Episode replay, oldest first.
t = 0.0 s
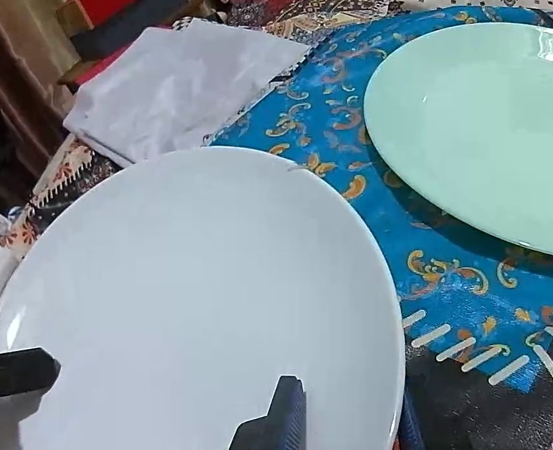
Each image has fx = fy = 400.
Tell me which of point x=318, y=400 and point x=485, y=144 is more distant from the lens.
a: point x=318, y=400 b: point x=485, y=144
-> b
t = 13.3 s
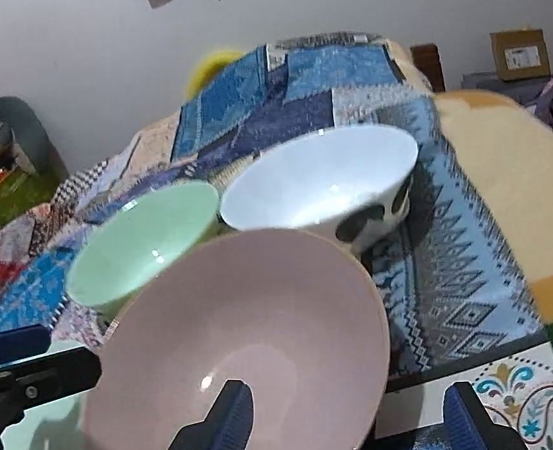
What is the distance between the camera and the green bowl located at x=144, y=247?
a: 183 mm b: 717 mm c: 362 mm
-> c
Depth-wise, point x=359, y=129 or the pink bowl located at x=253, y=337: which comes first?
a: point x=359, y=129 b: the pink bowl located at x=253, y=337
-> b
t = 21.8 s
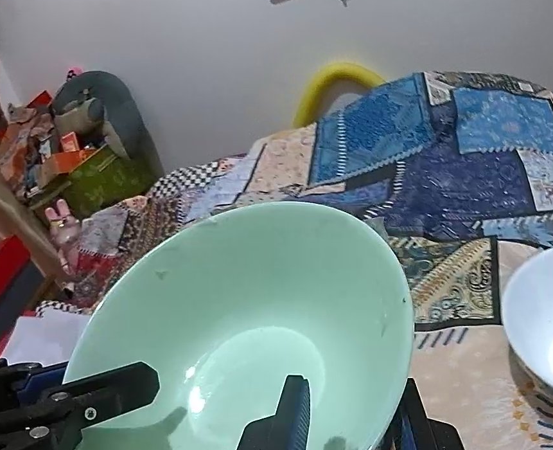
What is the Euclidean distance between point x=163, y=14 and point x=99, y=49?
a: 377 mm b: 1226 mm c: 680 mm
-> a
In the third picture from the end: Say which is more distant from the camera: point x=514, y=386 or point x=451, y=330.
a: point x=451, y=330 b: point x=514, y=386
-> a
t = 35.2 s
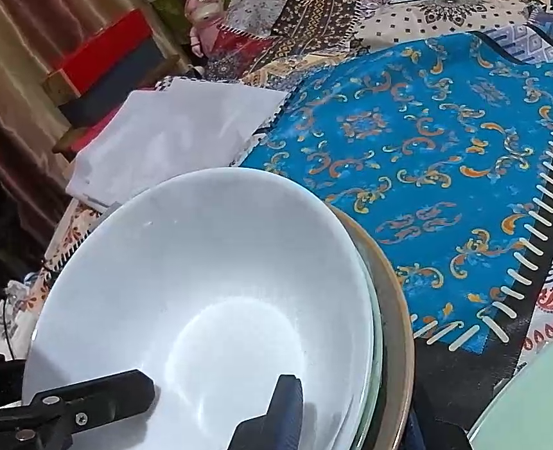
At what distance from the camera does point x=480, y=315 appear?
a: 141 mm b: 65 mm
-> a
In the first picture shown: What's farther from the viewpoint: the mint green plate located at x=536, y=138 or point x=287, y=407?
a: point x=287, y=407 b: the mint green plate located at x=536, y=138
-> b
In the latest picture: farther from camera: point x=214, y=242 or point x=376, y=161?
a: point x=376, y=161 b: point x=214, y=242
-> a
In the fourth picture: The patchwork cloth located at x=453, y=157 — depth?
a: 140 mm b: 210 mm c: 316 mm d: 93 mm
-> b
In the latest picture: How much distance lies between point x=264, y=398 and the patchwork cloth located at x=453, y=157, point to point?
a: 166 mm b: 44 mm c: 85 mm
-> a
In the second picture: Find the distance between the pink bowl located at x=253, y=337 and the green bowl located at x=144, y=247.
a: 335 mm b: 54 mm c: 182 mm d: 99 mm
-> c
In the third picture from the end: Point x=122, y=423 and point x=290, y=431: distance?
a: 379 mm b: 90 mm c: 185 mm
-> b
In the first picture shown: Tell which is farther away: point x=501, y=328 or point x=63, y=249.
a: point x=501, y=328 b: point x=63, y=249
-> b
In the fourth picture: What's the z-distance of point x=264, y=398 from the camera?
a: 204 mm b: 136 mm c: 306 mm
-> b
